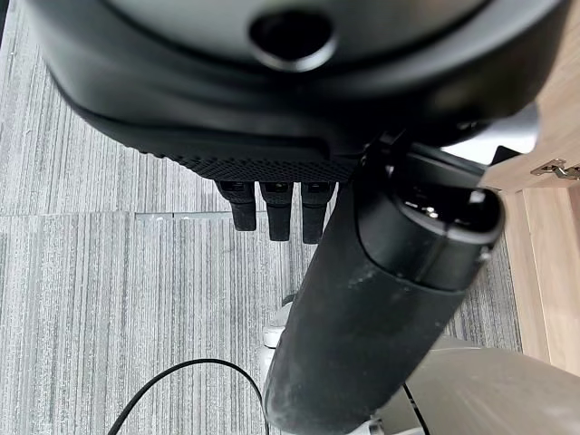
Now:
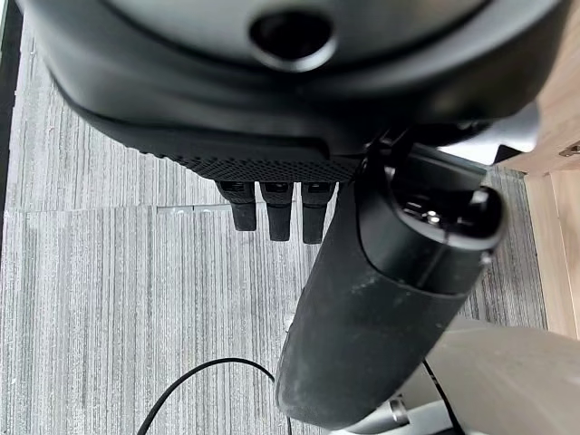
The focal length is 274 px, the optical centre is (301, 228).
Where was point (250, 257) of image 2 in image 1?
[231, 266]
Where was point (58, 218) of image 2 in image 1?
[30, 223]
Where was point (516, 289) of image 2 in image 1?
[490, 301]
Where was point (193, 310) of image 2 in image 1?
[169, 320]
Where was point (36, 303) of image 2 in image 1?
[3, 310]
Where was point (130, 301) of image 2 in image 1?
[104, 310]
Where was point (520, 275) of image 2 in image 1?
[494, 288]
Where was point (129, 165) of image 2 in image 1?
[107, 170]
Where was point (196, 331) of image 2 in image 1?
[172, 342]
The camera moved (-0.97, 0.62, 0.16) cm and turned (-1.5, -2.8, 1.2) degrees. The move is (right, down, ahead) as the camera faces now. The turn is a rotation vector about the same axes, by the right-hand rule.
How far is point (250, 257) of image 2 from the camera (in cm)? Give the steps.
In image 1: (231, 266)
Lens distortion: small
Without the rotation = (231, 266) rotated by (1.5, 2.8, -1.2) degrees = (246, 260)
Parallax in x = 246 - 250 = -4 px, too small to triangulate
Depth by eye ≈ 58.7 cm
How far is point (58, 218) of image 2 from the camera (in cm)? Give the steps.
In image 1: (30, 223)
Lens distortion: small
Without the rotation = (30, 223) rotated by (1.5, 2.8, -1.2) degrees = (55, 221)
Parallax in x = 55 - 58 = -3 px, too small to triangulate
Depth by eye ≈ 60.0 cm
